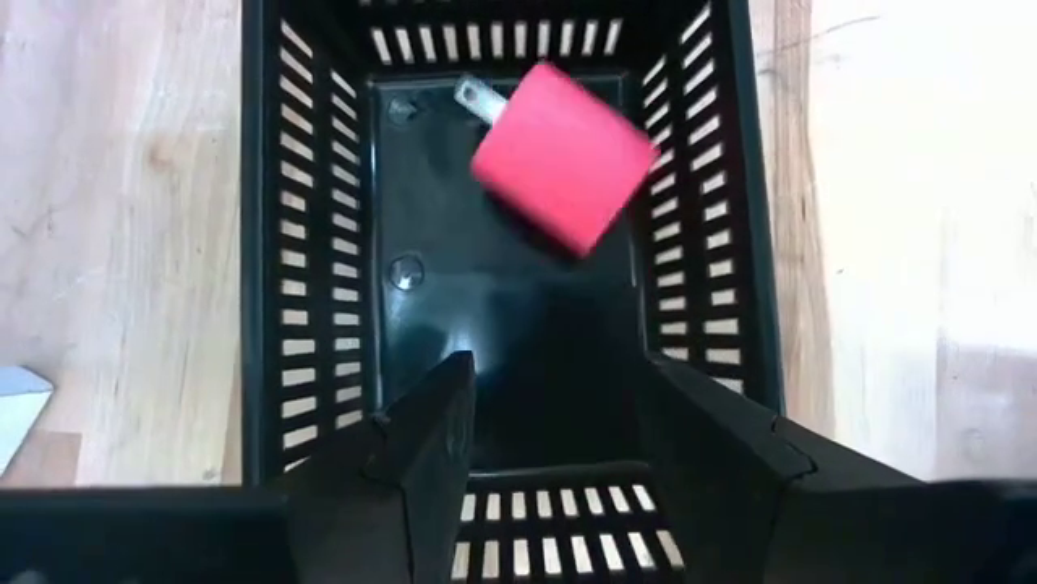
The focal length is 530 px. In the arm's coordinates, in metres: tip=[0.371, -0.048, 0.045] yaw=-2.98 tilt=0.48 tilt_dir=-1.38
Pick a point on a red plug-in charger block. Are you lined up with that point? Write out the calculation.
Red plug-in charger block: at (563, 159)
Where the gripper would land: (553, 370)
Gap right in the picture ≈ 0.001 m
Gap up in the picture ≈ 0.057 m
Picture right, in the arm's axes = (cos(yaw), sin(yaw)) = (cos(-2.98), sin(-2.98)) = (-0.987, -0.161)
Picture up, in the arm's axes = (-sin(yaw), cos(yaw)) = (0.161, -0.987)
Move = gap right · picture right + gap up · picture up = 0.001 · (-0.987, -0.161) + 0.057 · (0.161, -0.987) = (0.008, -0.056) m
Goal = tip + move = (0.371, -0.048) + (0.008, -0.056) = (0.379, -0.104) m
Length of the move = √(0.008² + (-0.056)²) = 0.057 m
Lined up (within 0.02 m)? 0.057 ≥ 0.02, so no
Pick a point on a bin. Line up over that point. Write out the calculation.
Bin: at (405, 274)
Where the gripper would land: (553, 370)
Gap right in the picture ≈ -0.047 m
Gap up in the picture ≈ 0.030 m
Picture right, in the arm's axes = (cos(yaw), sin(yaw)) = (cos(-2.98), sin(-2.98)) = (-0.987, -0.161)
Picture up, in the arm's axes = (-sin(yaw), cos(yaw)) = (0.161, -0.987)
Move = gap right · picture right + gap up · picture up = -0.047 · (-0.987, -0.161) + 0.030 · (0.161, -0.987) = (0.051, -0.022) m
Goal = tip + move = (0.371, -0.048) + (0.051, -0.022) = (0.422, -0.070) m
Length of the move = √(0.051² + (-0.022)²) = 0.056 m
Already lined up (within 0.02 m)? 0.056 ≥ 0.02, so no
